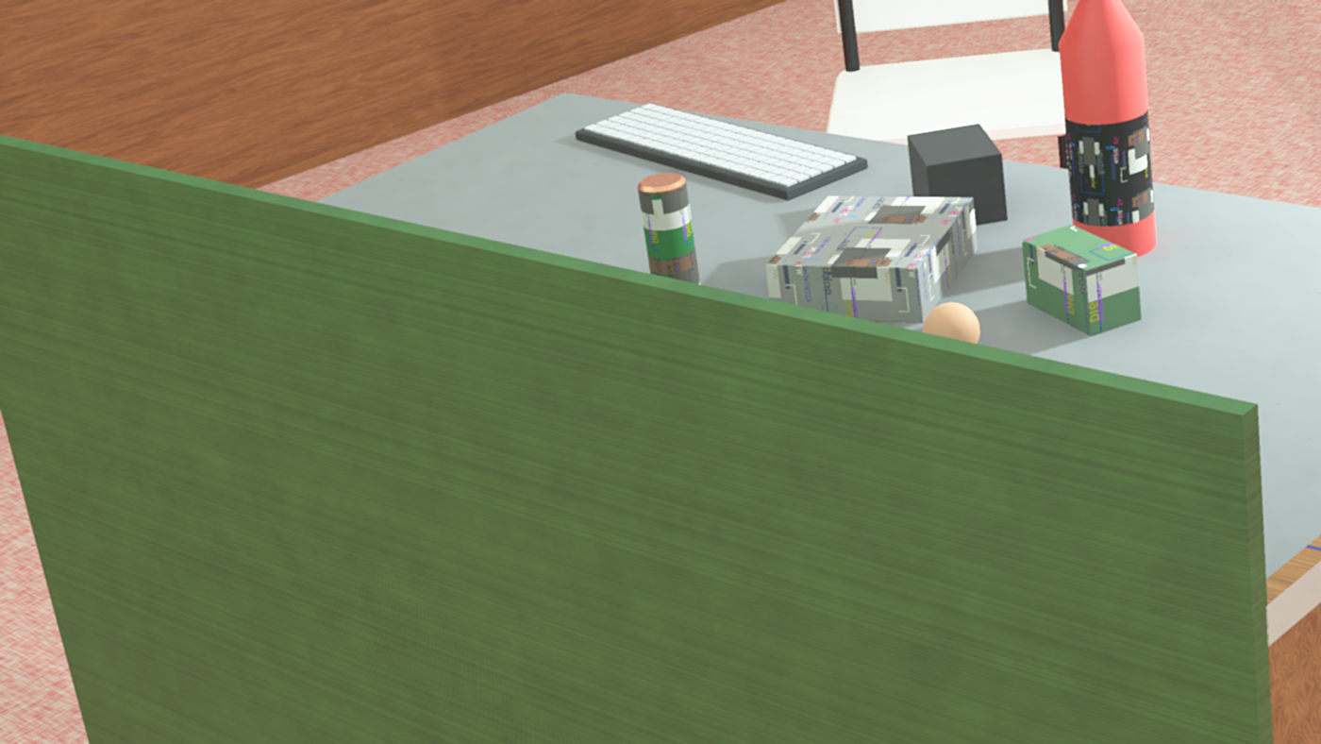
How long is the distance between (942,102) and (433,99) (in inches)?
83.95

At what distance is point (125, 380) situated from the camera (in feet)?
9.036

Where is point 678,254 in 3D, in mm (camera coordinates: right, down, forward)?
(20, -128, 2748)

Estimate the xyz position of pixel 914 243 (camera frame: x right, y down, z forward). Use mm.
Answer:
(269, -136, 2664)

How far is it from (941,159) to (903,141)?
1.488m

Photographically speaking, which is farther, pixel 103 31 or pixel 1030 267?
pixel 103 31

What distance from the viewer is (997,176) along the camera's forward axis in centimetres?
283.7

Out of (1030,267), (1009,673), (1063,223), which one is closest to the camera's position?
(1009,673)

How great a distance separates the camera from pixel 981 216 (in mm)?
2854

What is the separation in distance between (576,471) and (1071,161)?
2.433ft

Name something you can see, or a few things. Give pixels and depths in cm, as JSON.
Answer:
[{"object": "box", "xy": [960, 169], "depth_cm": 282.9}, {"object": "ball", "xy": [953, 323], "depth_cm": 249.4}]

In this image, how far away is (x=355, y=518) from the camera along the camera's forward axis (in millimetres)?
2542

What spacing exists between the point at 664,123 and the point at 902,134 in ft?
3.575

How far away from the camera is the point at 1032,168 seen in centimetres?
300.5

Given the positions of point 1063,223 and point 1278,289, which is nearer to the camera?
point 1278,289

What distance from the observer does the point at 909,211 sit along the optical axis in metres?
2.754

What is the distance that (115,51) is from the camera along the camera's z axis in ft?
18.769

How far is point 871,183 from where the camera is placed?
9.955 feet
